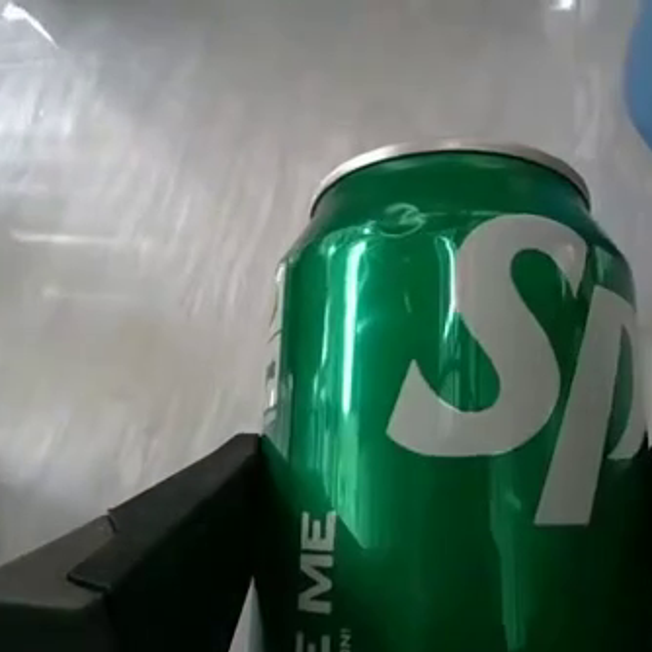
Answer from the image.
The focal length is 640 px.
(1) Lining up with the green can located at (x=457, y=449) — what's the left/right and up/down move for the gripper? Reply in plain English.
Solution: Move the gripper 0.3 centimetres left and 1.6 centimetres up.
